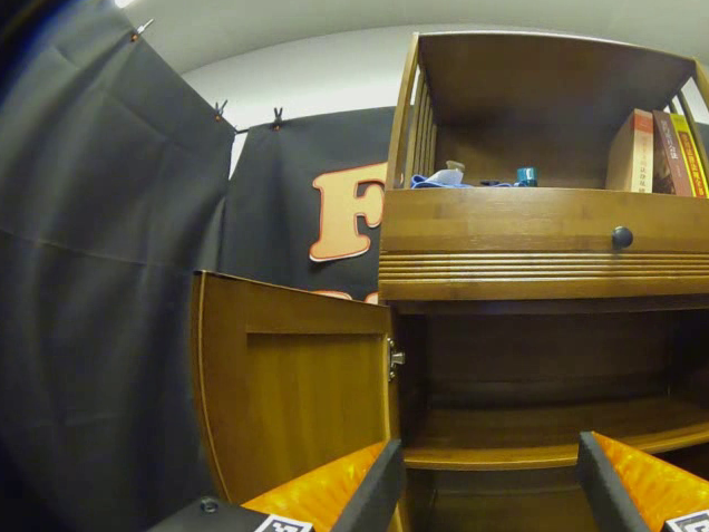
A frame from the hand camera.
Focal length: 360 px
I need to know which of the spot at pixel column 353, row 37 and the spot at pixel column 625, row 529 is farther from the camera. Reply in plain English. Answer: The spot at pixel column 353, row 37 is the more distant one.
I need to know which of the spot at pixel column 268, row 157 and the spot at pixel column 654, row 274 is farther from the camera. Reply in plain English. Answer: The spot at pixel column 268, row 157 is the more distant one.
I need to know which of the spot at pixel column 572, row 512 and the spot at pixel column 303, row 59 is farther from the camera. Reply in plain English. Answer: The spot at pixel column 303, row 59 is the more distant one.
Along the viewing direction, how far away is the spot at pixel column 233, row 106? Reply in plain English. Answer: The camera is 2.34 m from the spot at pixel column 233, row 106.
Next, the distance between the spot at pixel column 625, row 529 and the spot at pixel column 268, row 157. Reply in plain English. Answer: My estimate is 1.37 m.
